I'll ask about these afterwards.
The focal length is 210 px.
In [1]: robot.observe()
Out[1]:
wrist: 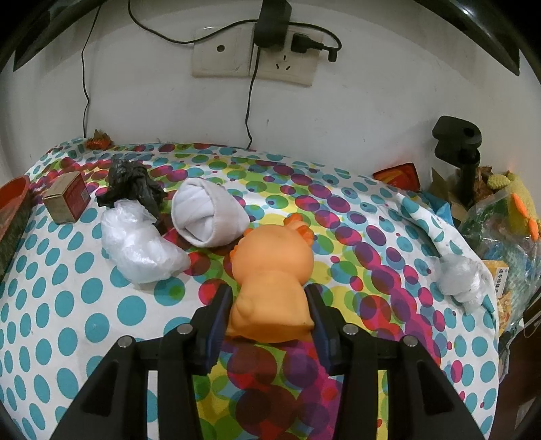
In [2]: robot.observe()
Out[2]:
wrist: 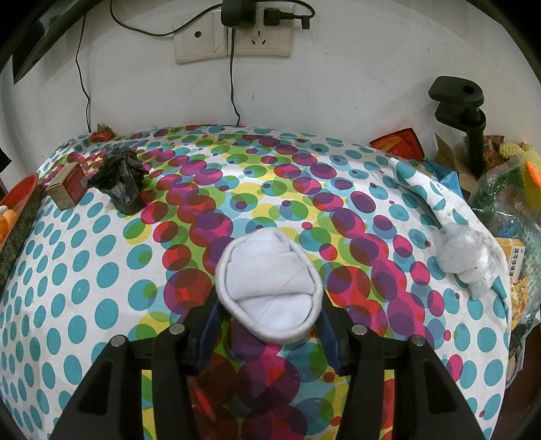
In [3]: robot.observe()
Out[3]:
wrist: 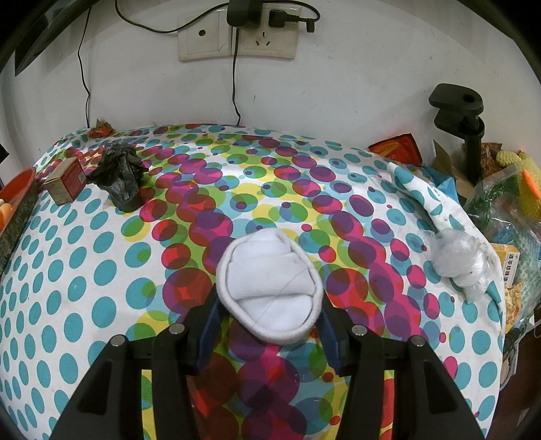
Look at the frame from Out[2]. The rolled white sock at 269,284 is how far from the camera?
The range from the camera to the rolled white sock at 269,284 is 9.0 cm.

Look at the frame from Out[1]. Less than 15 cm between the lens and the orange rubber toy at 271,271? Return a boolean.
True

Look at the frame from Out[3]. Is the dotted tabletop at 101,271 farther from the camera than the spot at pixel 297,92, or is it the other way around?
When the dotted tabletop at 101,271 and the spot at pixel 297,92 are compared by camera distance, the farther is the spot at pixel 297,92.

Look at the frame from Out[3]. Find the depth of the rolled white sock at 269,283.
Seen from the camera, the rolled white sock at 269,283 lies at a depth of 9.0 cm.

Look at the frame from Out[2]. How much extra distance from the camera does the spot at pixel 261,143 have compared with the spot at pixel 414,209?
The depth gap between the spot at pixel 414,209 and the farther spot at pixel 261,143 is 7.2 cm.

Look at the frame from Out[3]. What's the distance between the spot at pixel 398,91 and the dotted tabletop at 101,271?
The estimated distance from the dotted tabletop at 101,271 to the spot at pixel 398,91 is 39.6 cm.

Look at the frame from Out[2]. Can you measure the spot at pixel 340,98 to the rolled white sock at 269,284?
Taking depth into account, the spot at pixel 340,98 and the rolled white sock at 269,284 are 27.1 cm apart.

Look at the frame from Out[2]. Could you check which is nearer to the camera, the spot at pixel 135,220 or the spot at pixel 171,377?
Between the spot at pixel 135,220 and the spot at pixel 171,377, the one that comes first in depth is the spot at pixel 171,377.

